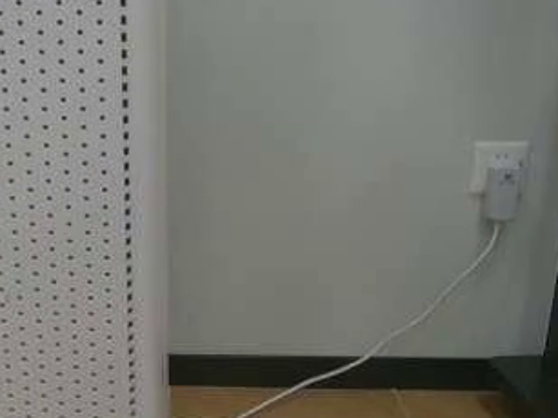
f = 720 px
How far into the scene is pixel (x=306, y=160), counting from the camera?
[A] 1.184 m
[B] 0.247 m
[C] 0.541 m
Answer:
[A] 1.184 m
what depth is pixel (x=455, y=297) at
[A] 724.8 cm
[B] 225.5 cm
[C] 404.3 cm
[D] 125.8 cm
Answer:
[D] 125.8 cm
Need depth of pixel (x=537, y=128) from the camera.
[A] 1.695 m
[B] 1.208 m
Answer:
[B] 1.208 m
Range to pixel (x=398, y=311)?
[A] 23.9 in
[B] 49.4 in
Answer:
[B] 49.4 in
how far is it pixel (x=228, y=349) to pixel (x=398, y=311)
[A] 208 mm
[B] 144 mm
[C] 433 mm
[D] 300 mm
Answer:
[D] 300 mm
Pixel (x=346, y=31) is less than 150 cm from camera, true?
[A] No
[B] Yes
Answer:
[B] Yes
